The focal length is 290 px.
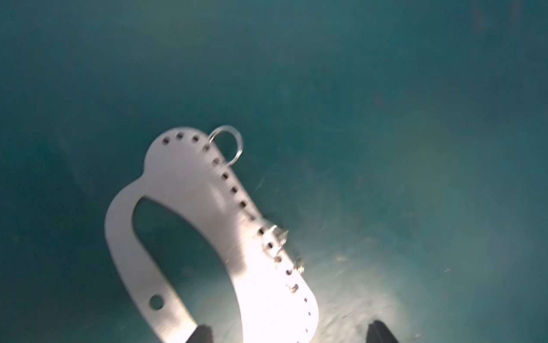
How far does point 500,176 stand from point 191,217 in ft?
0.816

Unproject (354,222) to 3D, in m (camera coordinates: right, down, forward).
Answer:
(0.057, 0.034, 0.202)

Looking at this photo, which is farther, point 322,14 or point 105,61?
point 322,14

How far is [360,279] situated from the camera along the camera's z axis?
7.77 inches

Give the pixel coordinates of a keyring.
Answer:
(240, 146)

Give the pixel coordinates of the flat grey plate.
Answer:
[184,171]

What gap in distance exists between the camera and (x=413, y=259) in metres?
0.208

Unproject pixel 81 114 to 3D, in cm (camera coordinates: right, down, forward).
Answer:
(-11.0, -3.1, 17.4)

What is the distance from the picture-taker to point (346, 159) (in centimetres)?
20.7

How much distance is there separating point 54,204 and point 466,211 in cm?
27.9

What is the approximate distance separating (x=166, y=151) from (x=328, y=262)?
12.3 centimetres

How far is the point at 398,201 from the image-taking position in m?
0.212

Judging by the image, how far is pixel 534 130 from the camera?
0.823 feet

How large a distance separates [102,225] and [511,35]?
361 mm

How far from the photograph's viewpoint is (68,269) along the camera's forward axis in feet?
0.535

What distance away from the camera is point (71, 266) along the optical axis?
16.3 centimetres

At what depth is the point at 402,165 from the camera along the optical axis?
0.710 ft

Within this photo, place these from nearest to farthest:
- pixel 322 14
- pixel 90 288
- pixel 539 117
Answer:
1. pixel 90 288
2. pixel 322 14
3. pixel 539 117

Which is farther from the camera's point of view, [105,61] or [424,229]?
[424,229]
